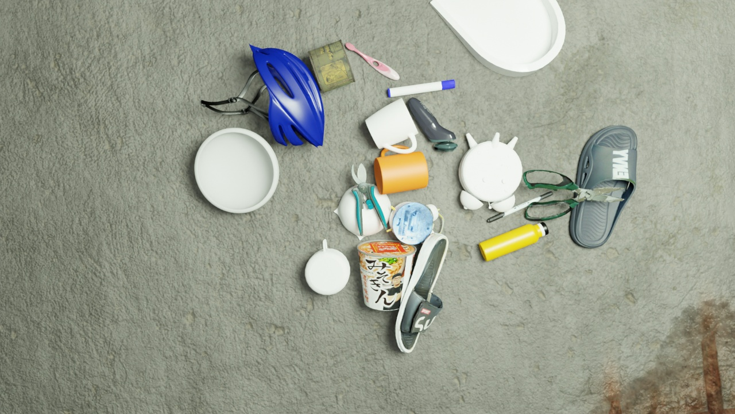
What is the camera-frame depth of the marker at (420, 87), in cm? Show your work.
Opposite edges: (387, 93), (455, 83)
Real size across the line of sight ≈ 14.7 cm
Apparent size = √((455 - 387)² + (93 - 83)²) = 69 px
Focal length ≈ 530 px
Distance from the camera = focal length × real size / apparent size = 530 × 14.7 / 69 = 112.9 cm
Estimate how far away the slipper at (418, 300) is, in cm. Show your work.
Opposite edges: (445, 235), (402, 352)
Real size across the line of sight ≈ 25.9 cm
Apparent size = √((445 - 402)² + (352 - 235)²) = 125 px
Distance from the camera = focal length × real size / apparent size = 530 × 25.9 / 125 = 109.8 cm
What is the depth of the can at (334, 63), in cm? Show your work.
Opposite edges: (324, 45), (338, 87)
Real size across the line of sight ≈ 9.1 cm
Apparent size = √((338 - 324)² + (87 - 45)²) = 44 px
Distance from the camera = focal length × real size / apparent size = 530 × 9.1 / 44 = 109.6 cm
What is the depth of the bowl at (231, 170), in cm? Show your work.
Opposite edges: (193, 170), (279, 170)
Real size across the line of sight ≈ 18.0 cm
Apparent size = 279 - 193 = 86 px
Distance from the camera = focal length × real size / apparent size = 530 × 18.0 / 86 = 110.9 cm
